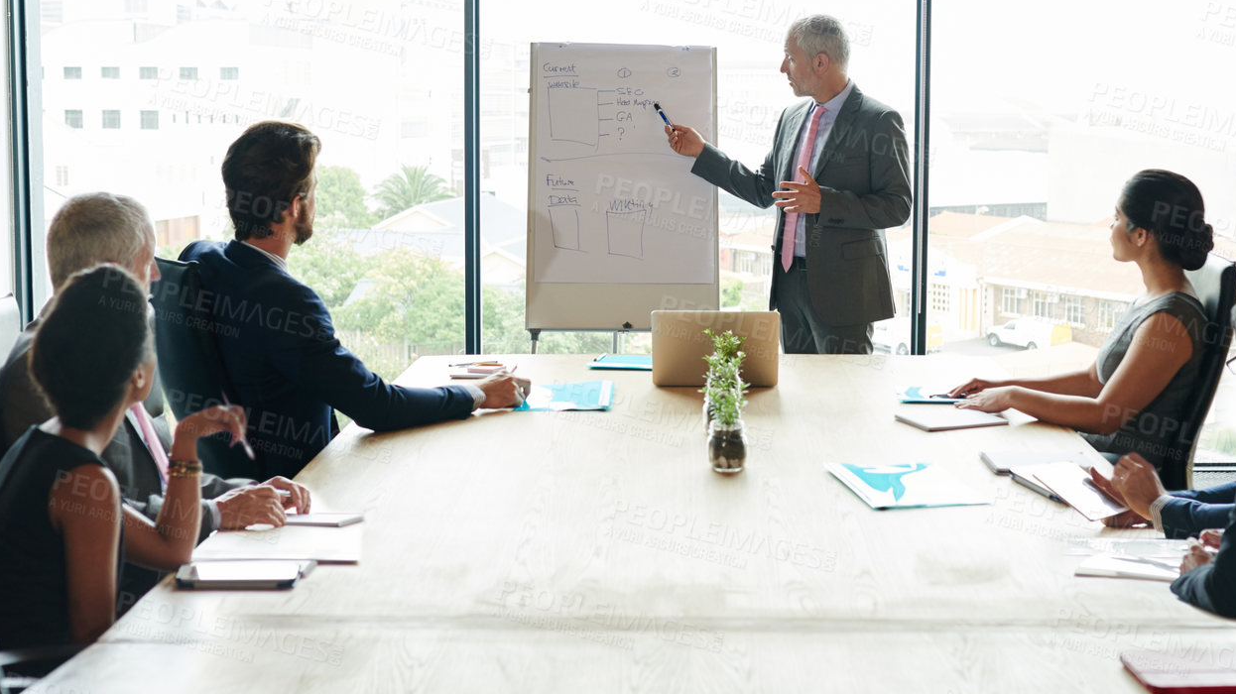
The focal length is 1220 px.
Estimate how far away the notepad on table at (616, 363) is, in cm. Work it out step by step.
Edge pixels: (588, 363), (652, 363)
Physical size ≈ 17.2 cm
Size in the image = 652 - 588 = 64 px
Distance from the camera = focal length × physical size / size in the image = 1220 × 17.2 / 64 = 327.9 cm
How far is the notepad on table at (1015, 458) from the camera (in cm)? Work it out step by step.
Edge pixels: (979, 458), (1062, 458)
Physical size ≈ 16.1 cm
Size in the image = 1062 - 979 = 83 px
Distance from the camera = focal length × physical size / size in the image = 1220 × 16.1 / 83 = 236.7 cm
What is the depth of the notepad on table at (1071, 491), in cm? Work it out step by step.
Edge pixels: (1012, 470), (1129, 511)
Physical size ≈ 22.2 cm
Size in the image = √((1129 - 1012)² + (511 - 470)²) = 124 px
Distance from the camera = focal length × physical size / size in the image = 1220 × 22.2 / 124 = 218.4 cm
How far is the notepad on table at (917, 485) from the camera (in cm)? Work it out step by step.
Edge pixels: (825, 466), (989, 502)
Physical size ≈ 30.2 cm
Size in the image = √((989 - 825)² + (502 - 466)²) = 168 px
Distance from the camera = focal length × physical size / size in the image = 1220 × 30.2 / 168 = 219.3 cm
